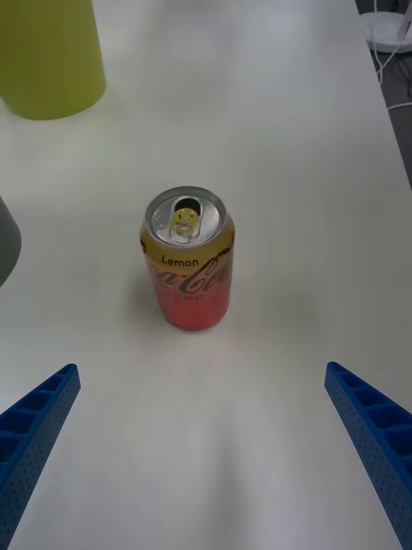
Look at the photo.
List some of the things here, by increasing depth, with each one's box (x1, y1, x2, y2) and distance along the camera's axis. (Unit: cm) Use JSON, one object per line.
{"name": "lemon coca-cola can", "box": [141, 186, 234, 330], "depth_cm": 21.6}
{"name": "yellow-green cup", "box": [0, 0, 106, 119], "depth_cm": 44.2}
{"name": "white round base", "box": [360, 12, 412, 53], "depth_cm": 224.0}

